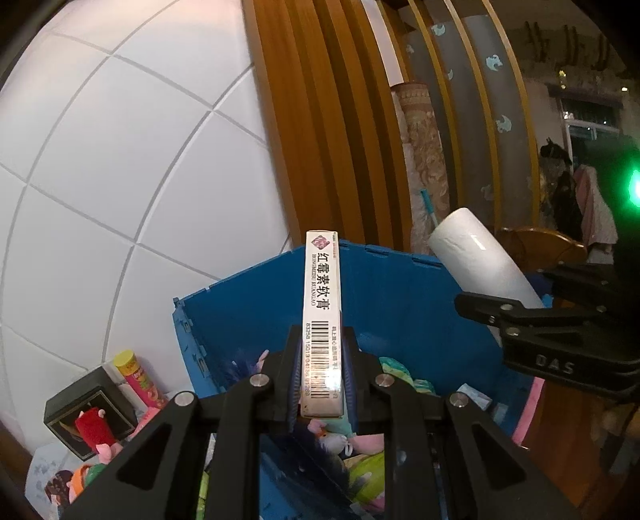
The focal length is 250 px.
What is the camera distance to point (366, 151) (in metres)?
0.698

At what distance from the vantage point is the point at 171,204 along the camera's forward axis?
541 mm

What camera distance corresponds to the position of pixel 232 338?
0.550 meters

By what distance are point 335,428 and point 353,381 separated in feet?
1.031

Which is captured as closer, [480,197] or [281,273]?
[281,273]

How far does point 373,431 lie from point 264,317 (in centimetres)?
55.7

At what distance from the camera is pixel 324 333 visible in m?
0.110

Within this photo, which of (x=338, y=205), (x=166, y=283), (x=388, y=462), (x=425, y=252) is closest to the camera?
(x=388, y=462)

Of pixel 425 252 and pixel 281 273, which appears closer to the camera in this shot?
pixel 281 273

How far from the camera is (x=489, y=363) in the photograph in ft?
1.092

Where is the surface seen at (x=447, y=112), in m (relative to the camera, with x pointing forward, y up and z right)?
(0.907, 0.787, 0.633)

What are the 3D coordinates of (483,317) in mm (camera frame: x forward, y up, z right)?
(123, -28, 99)

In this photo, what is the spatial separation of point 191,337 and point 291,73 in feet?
2.297

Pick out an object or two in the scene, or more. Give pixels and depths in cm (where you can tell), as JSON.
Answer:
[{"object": "white tiled wall", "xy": [120, 160], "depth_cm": 42.3}, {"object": "slim white ointment box", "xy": [322, 304], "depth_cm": 11.7}, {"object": "blue crate", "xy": [400, 288], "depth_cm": 46.7}, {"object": "roll", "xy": [480, 260], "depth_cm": 13.5}, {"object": "black box", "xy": [73, 395]}]

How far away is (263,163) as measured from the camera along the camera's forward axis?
2.194ft

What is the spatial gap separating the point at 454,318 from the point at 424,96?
954mm

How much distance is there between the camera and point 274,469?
5.58 inches

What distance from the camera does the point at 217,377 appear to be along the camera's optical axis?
258mm
